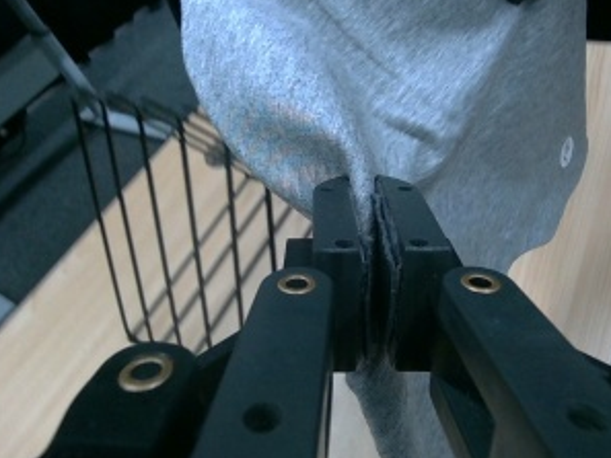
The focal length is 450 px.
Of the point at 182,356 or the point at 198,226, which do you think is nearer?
the point at 182,356

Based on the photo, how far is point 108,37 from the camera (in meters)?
2.225

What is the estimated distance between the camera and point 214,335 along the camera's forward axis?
14.41 inches

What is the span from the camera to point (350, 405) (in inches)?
11.87

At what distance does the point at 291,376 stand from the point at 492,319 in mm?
31

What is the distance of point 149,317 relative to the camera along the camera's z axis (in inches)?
15.38

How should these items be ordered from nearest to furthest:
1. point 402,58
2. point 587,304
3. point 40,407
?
1. point 402,58
2. point 587,304
3. point 40,407

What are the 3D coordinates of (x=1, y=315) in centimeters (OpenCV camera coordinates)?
(-84.1, 23.9, 128.2)

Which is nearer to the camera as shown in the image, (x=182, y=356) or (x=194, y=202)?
(x=182, y=356)

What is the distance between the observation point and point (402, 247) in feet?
0.264

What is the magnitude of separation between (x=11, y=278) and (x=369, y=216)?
1.597 meters

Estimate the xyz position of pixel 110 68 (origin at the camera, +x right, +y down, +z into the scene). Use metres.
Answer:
(-0.902, -0.744, 2.101)

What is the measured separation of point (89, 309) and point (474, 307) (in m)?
0.417

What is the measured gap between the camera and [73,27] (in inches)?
80.52

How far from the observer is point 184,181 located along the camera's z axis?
19.10 inches

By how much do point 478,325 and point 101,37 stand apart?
253.3 cm

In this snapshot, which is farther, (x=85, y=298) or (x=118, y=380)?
(x=85, y=298)

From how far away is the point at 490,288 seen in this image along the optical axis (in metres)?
0.072

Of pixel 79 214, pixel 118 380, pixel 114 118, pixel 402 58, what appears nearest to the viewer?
pixel 118 380

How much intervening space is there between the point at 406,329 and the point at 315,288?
24 mm

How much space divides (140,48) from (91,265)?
2021mm

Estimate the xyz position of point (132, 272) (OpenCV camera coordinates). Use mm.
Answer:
(-162, 40, 429)

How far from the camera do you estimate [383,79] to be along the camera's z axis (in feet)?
0.508
